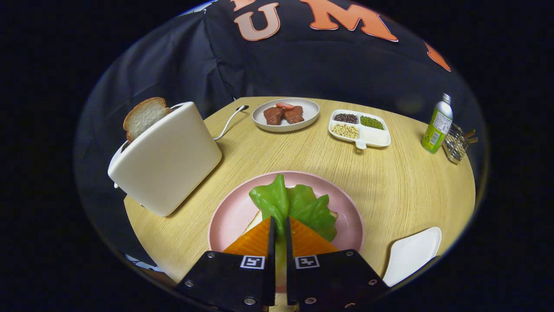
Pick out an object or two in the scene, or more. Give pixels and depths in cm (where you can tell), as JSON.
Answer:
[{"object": "pink plate", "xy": [227, 214], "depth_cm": 19.5}, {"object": "leafy greens", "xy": [303, 207], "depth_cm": 14.9}, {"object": "wire basket", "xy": [456, 145]}, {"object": "white tray", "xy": [411, 255]}, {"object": "white toaster", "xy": [169, 160], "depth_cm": 18.4}, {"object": "green bottle", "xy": [436, 125]}]

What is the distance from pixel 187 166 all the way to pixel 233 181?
0.321ft

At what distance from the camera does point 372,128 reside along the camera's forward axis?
0.297 meters

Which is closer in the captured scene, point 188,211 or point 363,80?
point 188,211

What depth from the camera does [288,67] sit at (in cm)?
55.8

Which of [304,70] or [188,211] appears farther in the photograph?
[304,70]

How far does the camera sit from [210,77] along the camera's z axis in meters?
0.693

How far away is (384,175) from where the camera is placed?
0.216 metres

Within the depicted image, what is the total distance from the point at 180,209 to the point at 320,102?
0.589m

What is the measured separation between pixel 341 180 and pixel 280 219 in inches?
5.96

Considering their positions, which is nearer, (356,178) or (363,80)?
(356,178)

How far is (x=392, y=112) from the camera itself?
38.5 centimetres

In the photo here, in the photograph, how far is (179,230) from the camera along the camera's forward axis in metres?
0.191

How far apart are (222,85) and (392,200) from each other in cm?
106.8

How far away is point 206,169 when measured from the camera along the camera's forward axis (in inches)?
10.44

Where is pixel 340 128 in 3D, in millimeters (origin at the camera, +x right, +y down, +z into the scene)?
(147, -95, 321)

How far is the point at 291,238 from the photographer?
9.6cm

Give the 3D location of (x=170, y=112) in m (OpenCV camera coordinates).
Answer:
(-0.186, -0.095, 0.171)
